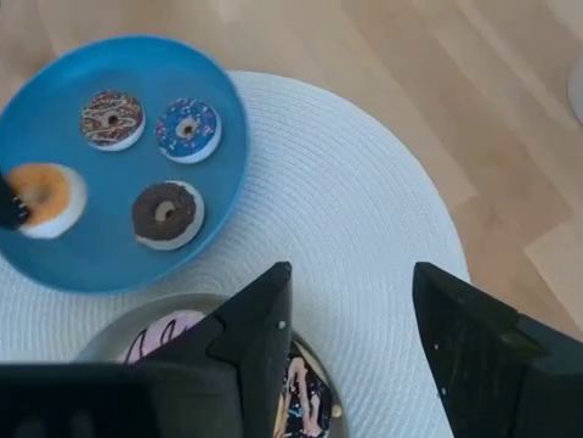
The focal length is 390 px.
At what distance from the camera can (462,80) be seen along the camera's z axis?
303 mm

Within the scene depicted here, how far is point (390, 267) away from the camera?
0.270 m

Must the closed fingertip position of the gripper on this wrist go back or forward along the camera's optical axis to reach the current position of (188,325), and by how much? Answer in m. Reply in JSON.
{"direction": "forward", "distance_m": 0.125}

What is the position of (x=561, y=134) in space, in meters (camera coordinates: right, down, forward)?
(0.205, -0.064, 0.279)

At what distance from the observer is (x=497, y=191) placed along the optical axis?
0.275m

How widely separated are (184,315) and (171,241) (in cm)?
5.6

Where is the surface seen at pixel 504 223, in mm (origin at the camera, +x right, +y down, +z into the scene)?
(153, 3, 268)

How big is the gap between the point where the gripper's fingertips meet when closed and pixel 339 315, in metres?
0.166

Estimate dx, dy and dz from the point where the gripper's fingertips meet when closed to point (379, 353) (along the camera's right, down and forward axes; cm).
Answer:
(3.9, 7.1, 14.8)

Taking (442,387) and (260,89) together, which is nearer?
(442,387)

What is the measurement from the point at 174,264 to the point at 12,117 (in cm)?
18.2

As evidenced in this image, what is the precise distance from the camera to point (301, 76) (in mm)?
324

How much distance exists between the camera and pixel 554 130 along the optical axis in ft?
0.921

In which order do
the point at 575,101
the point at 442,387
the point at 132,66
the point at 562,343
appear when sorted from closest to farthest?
1. the point at 562,343
2. the point at 442,387
3. the point at 575,101
4. the point at 132,66

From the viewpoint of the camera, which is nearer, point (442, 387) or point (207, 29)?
point (442, 387)

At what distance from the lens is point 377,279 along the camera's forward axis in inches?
10.61

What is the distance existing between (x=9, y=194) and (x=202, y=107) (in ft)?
0.443

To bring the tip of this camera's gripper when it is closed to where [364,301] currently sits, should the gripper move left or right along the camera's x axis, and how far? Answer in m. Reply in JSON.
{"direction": "right", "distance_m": 0.031}

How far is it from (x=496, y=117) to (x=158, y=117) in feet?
0.863

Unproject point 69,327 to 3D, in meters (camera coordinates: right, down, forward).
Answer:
(-0.157, 0.078, 0.291)

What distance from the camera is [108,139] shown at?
1.022ft

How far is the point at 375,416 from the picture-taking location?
24.6 centimetres

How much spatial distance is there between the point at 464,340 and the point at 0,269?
0.348 meters

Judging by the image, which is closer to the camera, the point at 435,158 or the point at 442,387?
the point at 442,387

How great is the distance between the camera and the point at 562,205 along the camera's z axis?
266mm

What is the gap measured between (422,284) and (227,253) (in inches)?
8.19

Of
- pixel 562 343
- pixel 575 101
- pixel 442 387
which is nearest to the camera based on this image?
pixel 562 343
